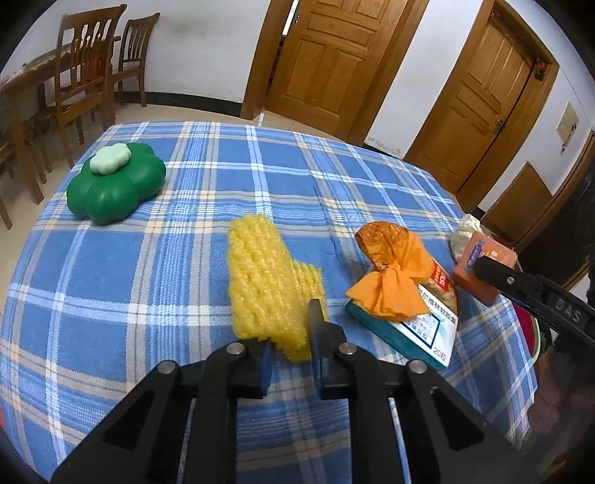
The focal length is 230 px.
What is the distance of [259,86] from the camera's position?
4.721ft

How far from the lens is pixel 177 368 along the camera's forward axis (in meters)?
0.063

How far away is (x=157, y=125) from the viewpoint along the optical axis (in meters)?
0.237

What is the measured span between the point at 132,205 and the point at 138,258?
4.6 cm

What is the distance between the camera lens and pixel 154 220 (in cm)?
14.8

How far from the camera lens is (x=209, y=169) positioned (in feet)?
0.660

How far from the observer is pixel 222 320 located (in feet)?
0.399

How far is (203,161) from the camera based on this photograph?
20.8 cm

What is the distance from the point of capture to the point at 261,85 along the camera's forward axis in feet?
4.793

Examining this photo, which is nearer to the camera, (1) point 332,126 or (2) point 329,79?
(2) point 329,79

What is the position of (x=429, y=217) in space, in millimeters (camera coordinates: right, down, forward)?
(178, -37, 263)

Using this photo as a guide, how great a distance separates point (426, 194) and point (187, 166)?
0.332 metres

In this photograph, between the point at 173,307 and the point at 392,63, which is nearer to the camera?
the point at 173,307

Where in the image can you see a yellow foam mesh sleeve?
[266,276]

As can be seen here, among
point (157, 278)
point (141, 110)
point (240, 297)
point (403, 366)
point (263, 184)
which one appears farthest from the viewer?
point (141, 110)

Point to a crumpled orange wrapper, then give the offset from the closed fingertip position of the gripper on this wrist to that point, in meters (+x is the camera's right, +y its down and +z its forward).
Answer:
[395, 283], offset (0.060, -0.012, -0.005)

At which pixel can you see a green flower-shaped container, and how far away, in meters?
(116, 183), 0.128 meters

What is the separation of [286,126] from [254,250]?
1.850 m

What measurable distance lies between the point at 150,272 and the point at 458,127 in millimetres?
2290

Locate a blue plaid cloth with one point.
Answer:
(186, 298)

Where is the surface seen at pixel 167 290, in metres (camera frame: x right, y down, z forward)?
(-0.077, 0.027, 0.121)
